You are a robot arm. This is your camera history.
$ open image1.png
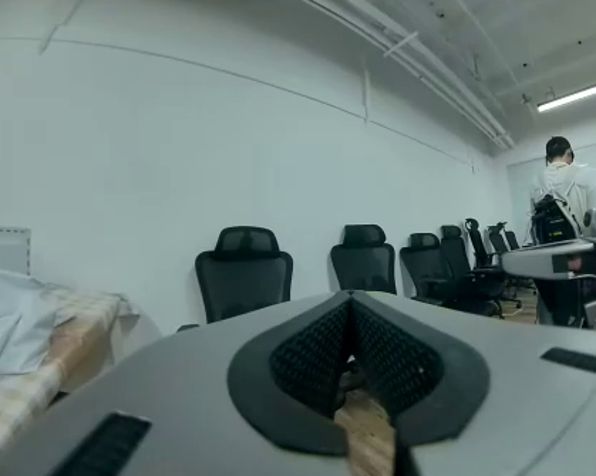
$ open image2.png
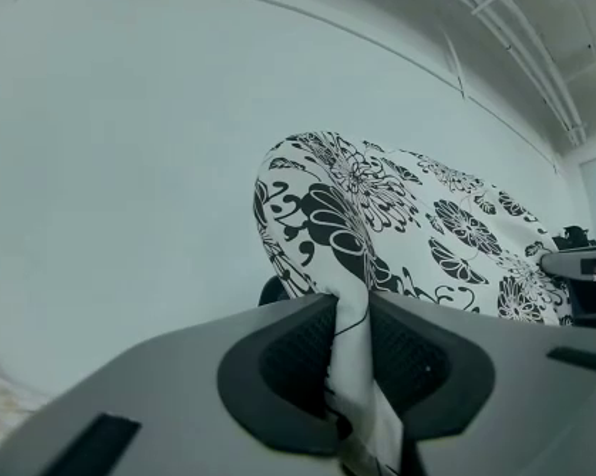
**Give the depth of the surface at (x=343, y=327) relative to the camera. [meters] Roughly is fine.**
0.1

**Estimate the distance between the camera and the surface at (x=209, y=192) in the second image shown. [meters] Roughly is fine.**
0.2

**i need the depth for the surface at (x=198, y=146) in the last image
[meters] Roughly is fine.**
0.2

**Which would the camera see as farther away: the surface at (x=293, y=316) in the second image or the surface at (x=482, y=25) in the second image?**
surface at (x=482, y=25) in the second image

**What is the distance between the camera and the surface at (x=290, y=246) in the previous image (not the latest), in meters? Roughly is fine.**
1.4

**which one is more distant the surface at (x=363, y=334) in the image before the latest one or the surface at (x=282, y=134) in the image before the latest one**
surface at (x=282, y=134) in the image before the latest one

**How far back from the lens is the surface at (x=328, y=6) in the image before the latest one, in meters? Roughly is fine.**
1.0

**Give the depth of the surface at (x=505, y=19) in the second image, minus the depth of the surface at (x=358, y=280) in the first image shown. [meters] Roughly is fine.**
-1.2

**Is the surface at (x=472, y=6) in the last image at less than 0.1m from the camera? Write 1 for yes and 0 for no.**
0

